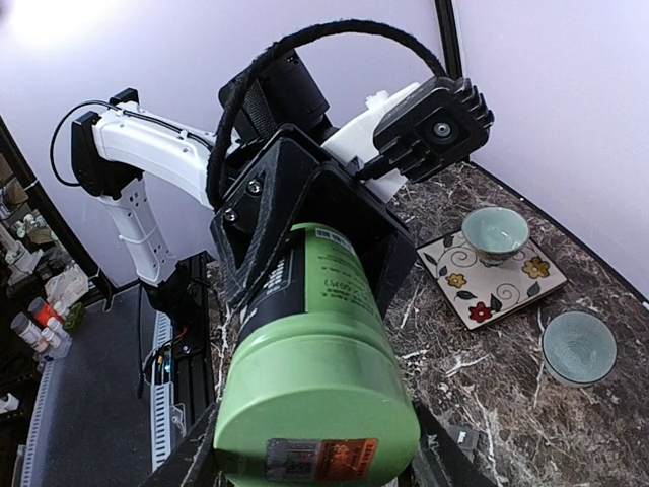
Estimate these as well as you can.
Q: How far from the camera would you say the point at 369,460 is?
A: Roughly 0.070 meters
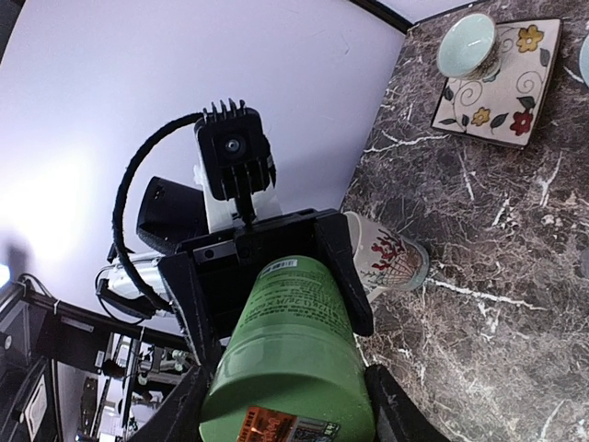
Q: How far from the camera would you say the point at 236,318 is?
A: Roughly 0.198 meters
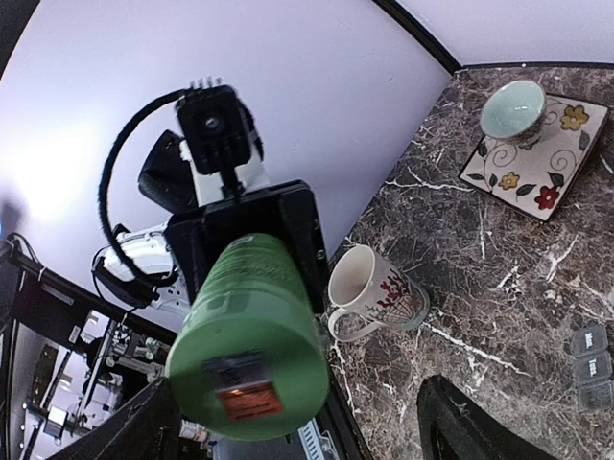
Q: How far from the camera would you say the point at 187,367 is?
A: Roughly 0.085 meters
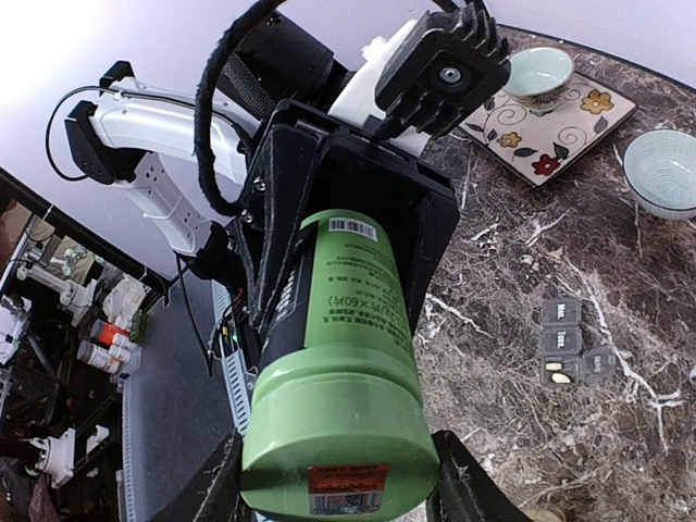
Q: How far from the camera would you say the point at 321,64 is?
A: Roughly 0.211 meters
